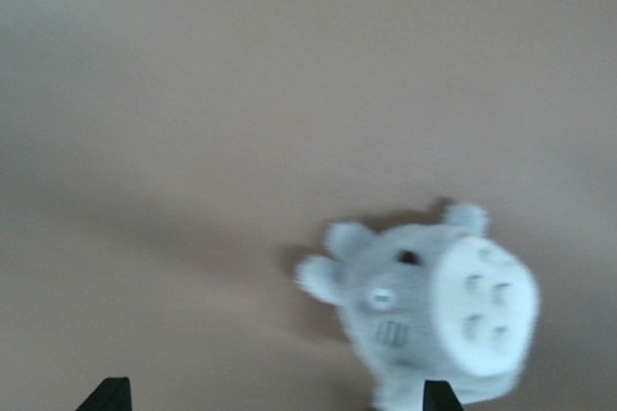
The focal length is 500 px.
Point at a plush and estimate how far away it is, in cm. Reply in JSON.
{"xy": [436, 304], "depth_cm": 20.0}
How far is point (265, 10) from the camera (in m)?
0.239
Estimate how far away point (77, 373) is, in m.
0.259
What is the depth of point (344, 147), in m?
0.257
